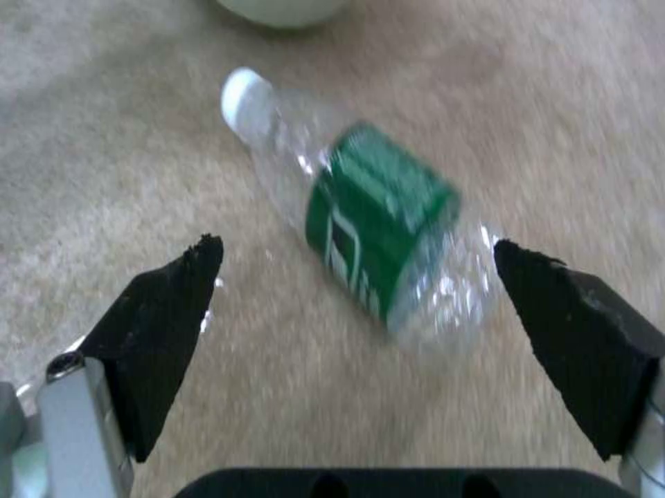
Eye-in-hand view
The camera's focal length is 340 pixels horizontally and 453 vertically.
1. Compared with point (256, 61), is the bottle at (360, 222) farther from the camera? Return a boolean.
false
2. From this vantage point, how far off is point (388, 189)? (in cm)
I'd say 15.7 cm.
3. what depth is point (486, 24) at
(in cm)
Close to 35.3 cm.
